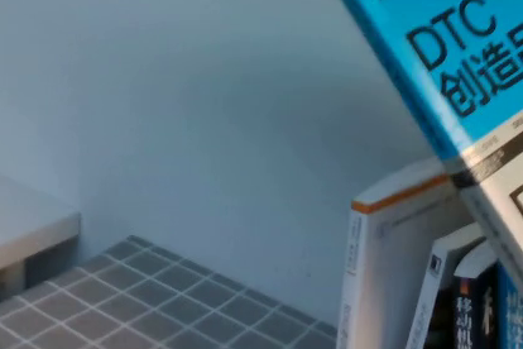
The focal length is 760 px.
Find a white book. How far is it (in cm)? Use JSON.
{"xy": [449, 249], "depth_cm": 48.1}
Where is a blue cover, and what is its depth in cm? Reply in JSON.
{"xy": [469, 47], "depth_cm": 35.8}
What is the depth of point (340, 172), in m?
0.779
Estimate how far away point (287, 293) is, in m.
0.849
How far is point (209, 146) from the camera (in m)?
0.864
